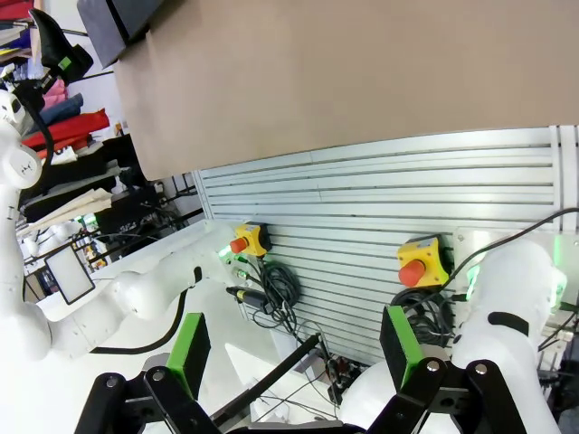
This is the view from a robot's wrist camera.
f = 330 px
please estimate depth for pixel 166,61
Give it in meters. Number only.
0.674

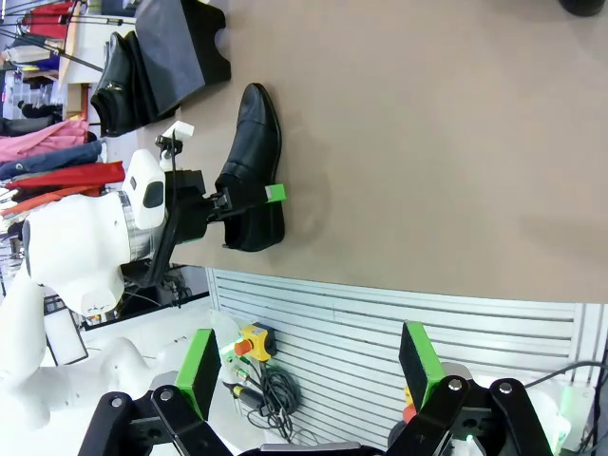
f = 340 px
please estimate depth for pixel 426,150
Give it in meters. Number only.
0.378

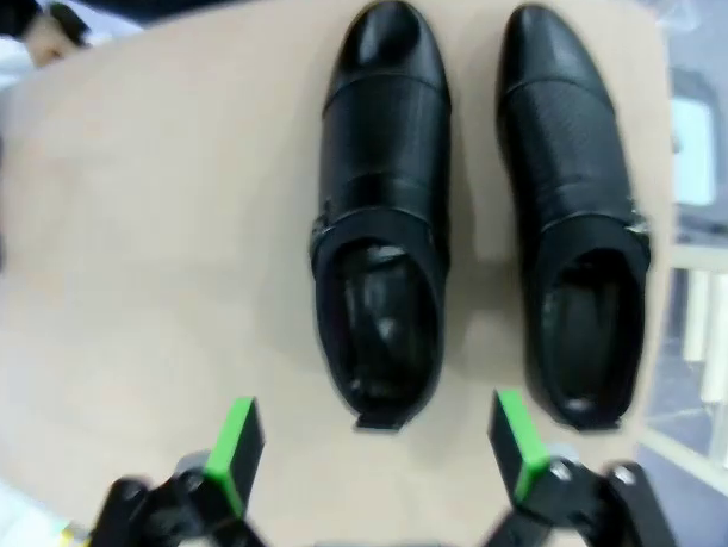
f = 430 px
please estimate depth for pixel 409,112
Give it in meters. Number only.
0.237

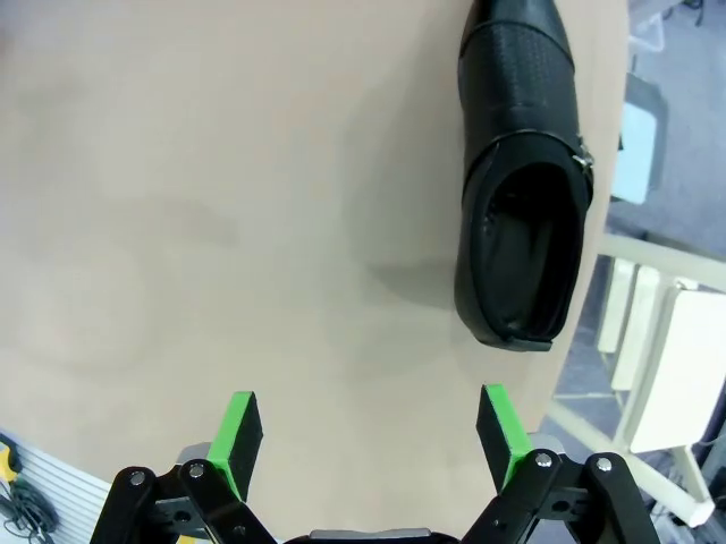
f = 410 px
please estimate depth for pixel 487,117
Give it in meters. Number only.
0.207

